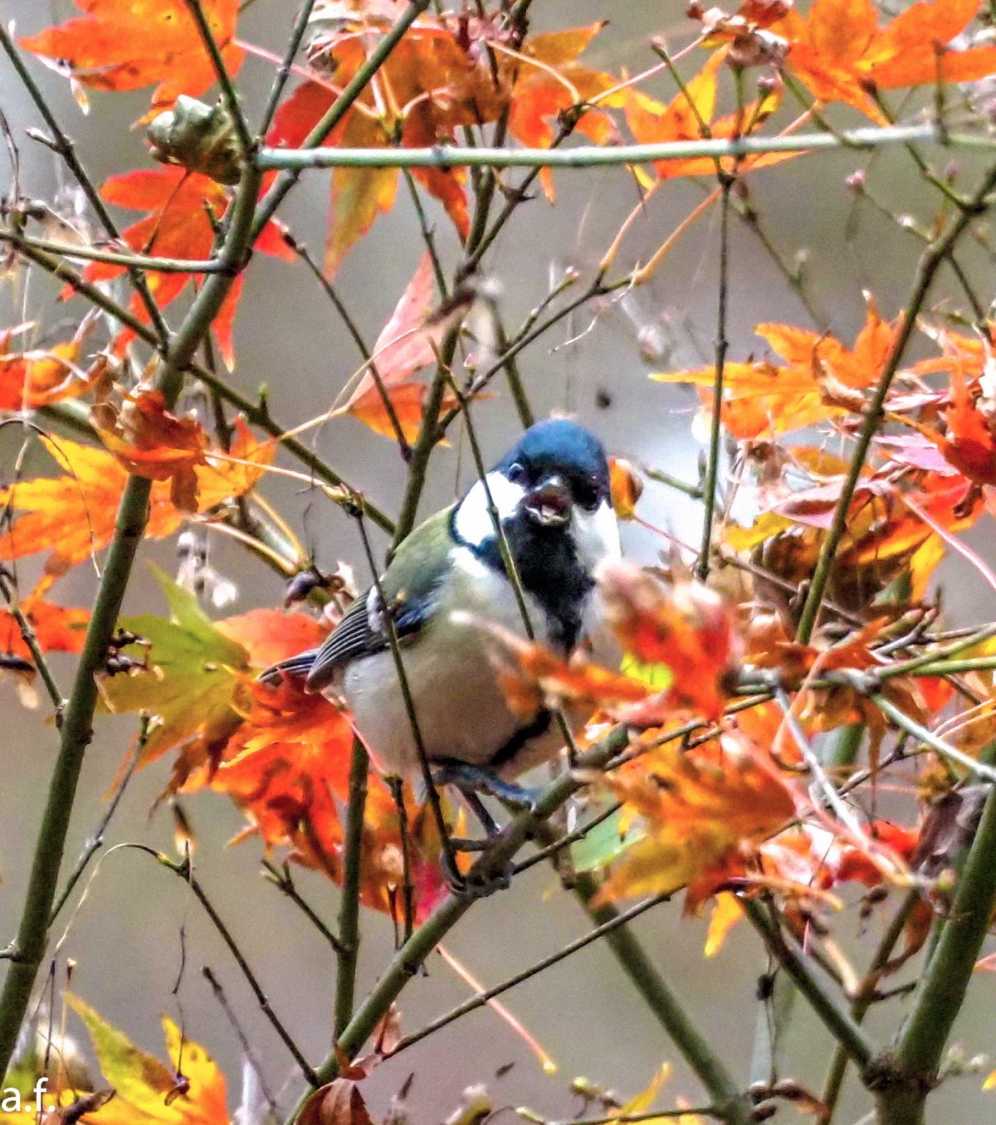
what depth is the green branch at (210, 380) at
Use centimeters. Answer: 52.6 centimeters
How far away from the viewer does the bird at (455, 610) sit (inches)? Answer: 21.7 inches
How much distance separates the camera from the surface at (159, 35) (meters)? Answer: 0.483 meters
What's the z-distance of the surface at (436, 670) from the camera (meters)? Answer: 0.581 meters
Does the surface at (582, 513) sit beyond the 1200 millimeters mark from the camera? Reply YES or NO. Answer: NO
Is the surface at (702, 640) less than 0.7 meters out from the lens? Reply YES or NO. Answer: YES
